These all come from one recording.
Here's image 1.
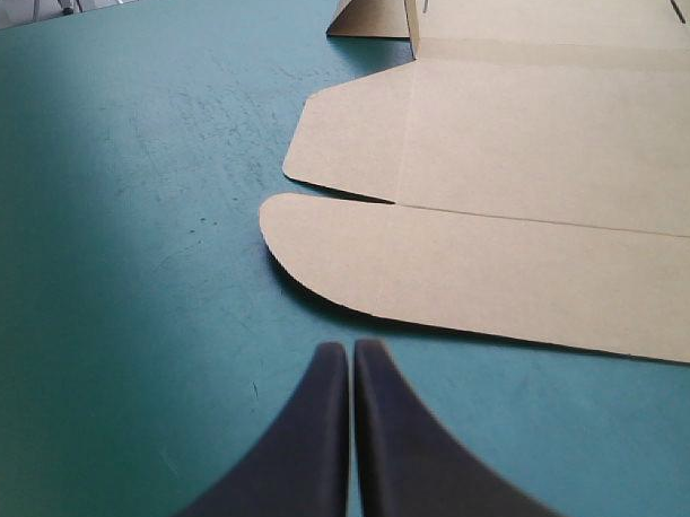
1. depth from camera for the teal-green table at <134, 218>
about 414 mm
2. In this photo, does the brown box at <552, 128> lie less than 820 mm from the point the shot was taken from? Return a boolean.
true
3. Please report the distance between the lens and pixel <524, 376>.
about 313 mm
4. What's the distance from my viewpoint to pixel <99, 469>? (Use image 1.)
about 287 mm
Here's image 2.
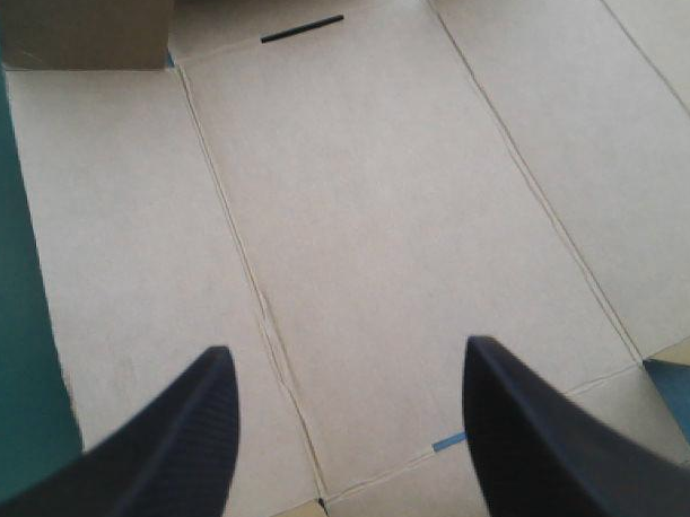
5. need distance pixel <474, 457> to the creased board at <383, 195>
about 233 mm
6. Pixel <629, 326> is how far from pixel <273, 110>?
about 245 mm
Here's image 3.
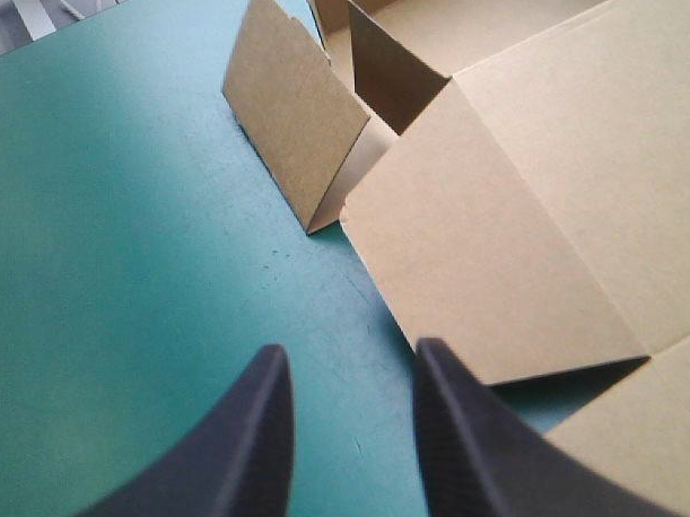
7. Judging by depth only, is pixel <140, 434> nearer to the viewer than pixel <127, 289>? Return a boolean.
true
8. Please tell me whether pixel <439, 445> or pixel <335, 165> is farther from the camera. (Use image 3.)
pixel <335, 165>
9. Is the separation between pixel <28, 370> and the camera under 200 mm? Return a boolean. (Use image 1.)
false
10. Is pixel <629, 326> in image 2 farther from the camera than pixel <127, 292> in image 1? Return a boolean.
false
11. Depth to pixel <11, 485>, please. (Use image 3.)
about 334 mm
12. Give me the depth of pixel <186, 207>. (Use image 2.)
about 333 mm
